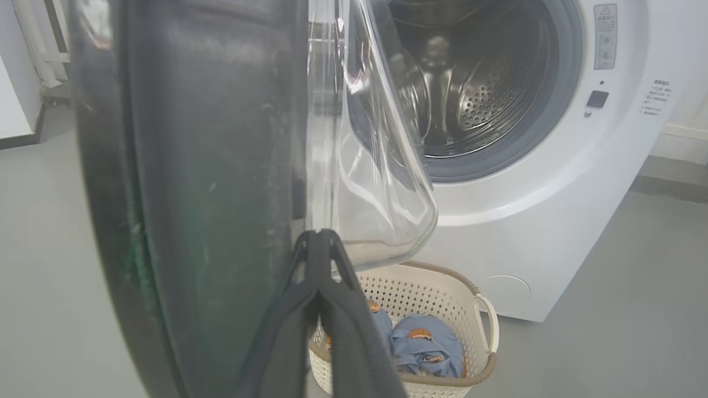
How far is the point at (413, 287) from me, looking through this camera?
Around 66.0cm.
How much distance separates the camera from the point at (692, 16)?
Around 38.2cm.
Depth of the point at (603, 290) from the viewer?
Around 81.6cm.
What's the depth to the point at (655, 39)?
Around 40.2cm.
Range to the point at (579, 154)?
Around 51.0cm.
